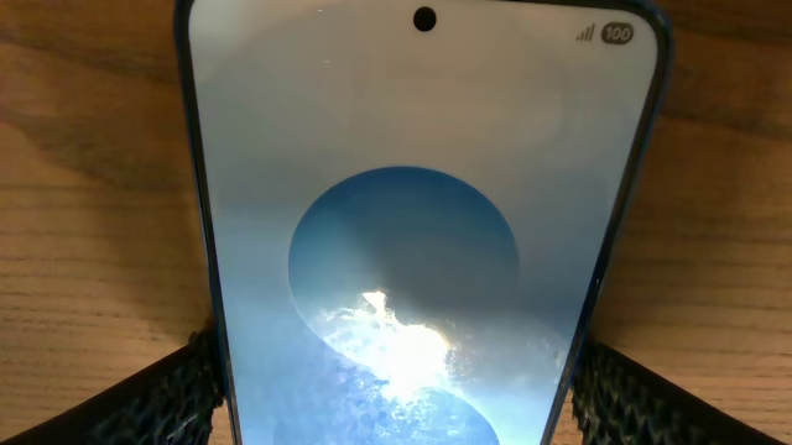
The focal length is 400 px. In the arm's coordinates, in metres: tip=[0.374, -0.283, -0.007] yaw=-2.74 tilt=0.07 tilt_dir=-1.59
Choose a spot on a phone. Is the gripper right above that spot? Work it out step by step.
Phone: at (418, 129)
Going straight down, the gripper lands at: (394, 365)
Offset right in the image ≈ 0.002 m
Offset up in the image ≈ 0.057 m
Image right, in the arm's axes = (cos(yaw), sin(yaw)) = (cos(-2.74), sin(-2.74)) = (-0.920, -0.391)
Image up, in the arm's axes = (-sin(yaw), cos(yaw)) = (0.391, -0.920)
Move = offset right × image right + offset up × image up = 0.002 × (-0.920, -0.391) + 0.057 × (0.391, -0.920) = (0.020, -0.053) m
Target = tip + move = (0.374, -0.283) + (0.020, -0.053) = (0.394, -0.336) m
Length of the move = √(0.020² + (-0.053)²) = 0.057 m
Lined up (within 0.02 m)? 0.057 ≥ 0.02, so no
